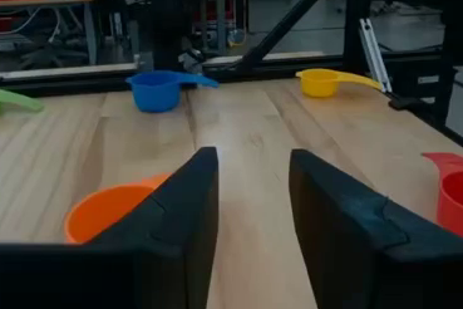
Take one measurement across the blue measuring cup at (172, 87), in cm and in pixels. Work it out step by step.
Actual size ~ 5.7 cm
Opposite edges: (170, 72), (176, 105)
Size in pixels = sqrt((176 - 170)**2 + (105 - 72)**2) = 34 px
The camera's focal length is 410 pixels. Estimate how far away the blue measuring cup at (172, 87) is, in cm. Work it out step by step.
Depth = focal length * actual size / size in pixels = 410 * 5.7 / 34 = 68.7 cm
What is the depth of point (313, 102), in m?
0.66
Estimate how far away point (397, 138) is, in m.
0.54
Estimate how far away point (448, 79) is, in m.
0.83
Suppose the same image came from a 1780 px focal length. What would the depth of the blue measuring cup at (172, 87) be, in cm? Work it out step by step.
Depth = focal length * actual size / size in pixels = 1780 * 5.7 / 34 = 298.4 cm
